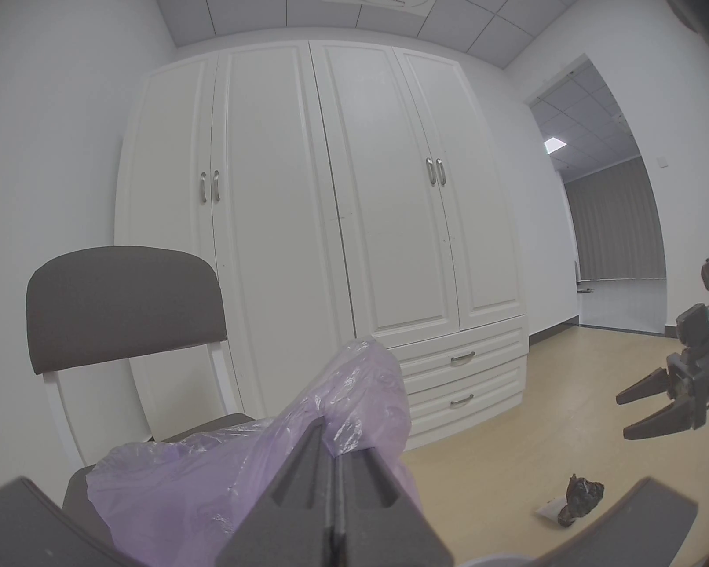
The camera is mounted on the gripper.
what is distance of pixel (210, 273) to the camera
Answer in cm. 43.2 cm
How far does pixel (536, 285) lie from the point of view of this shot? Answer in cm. 164.3 cm
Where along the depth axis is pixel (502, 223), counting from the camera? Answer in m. 0.880 m
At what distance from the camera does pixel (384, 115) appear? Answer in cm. 77.9 cm
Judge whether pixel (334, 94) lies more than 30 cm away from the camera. yes
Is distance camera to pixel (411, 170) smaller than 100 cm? yes
